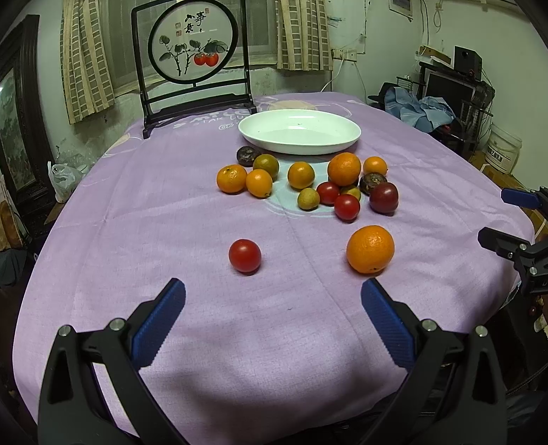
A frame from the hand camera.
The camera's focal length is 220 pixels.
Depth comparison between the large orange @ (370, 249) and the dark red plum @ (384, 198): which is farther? The dark red plum.
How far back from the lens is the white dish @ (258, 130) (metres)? 0.454 m.
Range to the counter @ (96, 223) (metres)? 0.250 m.
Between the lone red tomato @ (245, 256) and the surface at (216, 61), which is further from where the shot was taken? The surface at (216, 61).
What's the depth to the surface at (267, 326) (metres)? 0.155 m.
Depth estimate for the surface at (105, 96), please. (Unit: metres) 0.773 m.
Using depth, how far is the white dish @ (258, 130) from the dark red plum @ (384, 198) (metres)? 0.329 m.
